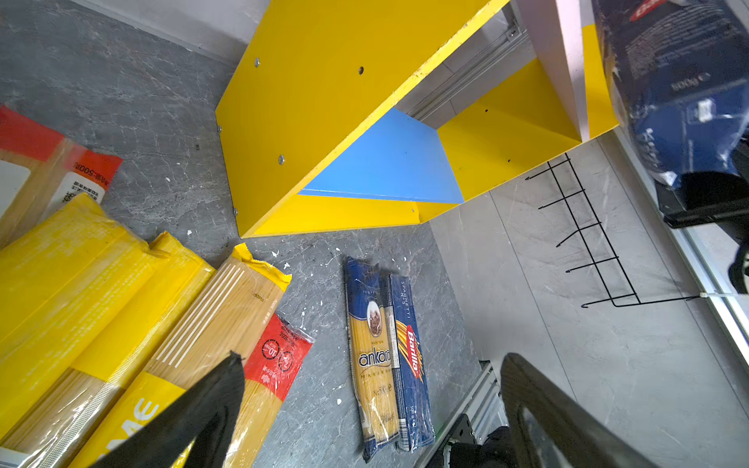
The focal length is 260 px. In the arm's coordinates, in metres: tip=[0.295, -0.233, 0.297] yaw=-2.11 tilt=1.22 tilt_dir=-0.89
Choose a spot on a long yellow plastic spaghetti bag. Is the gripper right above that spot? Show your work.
Long yellow plastic spaghetti bag: pixel (76, 267)
Where the gripper would land: (175, 404)
Error right in the picture ≈ -0.113 m
Error up in the picture ≈ 0.083 m
Picture right, in the arm's axes = (cos(yaw), sin(yaw)) = (cos(-2.11), sin(-2.11)) = (-0.513, -0.858)
Picture up, in the arm's axes = (-sin(yaw), cos(yaw)) = (0.858, -0.513)
Move = error right * picture right + error up * picture up = -0.113 * (-0.513, -0.858) + 0.083 * (0.858, -0.513) = (0.129, 0.054) m
Target = tip + move = (0.295, -0.233) + (0.129, 0.054) = (0.424, -0.179) m
Distance to move = sqrt(0.129^2 + 0.054^2) = 0.140 m
Lined up (within 0.02 m)? 0.140 >= 0.02, so no
